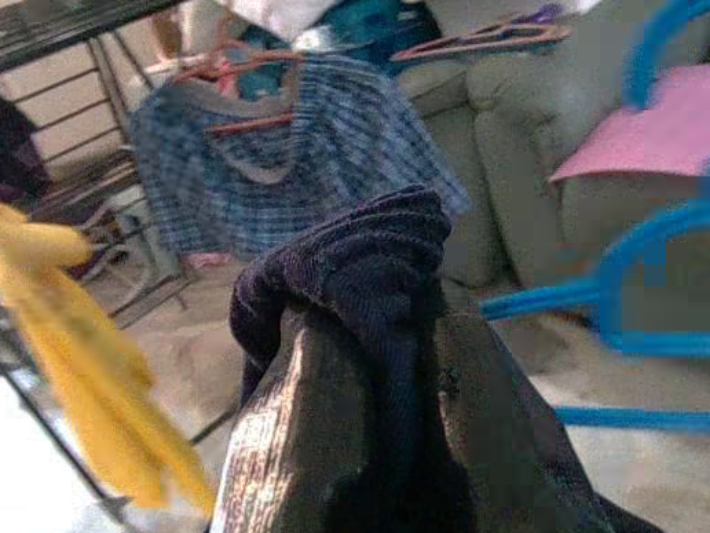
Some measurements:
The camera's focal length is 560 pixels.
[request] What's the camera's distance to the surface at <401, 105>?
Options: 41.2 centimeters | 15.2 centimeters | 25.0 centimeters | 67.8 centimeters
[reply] 67.8 centimeters
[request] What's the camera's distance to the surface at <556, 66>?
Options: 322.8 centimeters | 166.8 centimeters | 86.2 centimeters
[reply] 86.2 centimeters
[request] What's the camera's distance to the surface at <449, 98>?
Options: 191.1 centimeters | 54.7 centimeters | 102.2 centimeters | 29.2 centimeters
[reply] 102.2 centimeters
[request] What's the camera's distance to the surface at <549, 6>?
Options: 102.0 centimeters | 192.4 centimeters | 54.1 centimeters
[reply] 102.0 centimeters
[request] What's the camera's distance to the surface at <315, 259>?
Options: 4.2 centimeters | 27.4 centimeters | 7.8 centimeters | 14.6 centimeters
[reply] 7.8 centimeters
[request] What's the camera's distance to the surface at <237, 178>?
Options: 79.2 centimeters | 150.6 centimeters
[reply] 79.2 centimeters
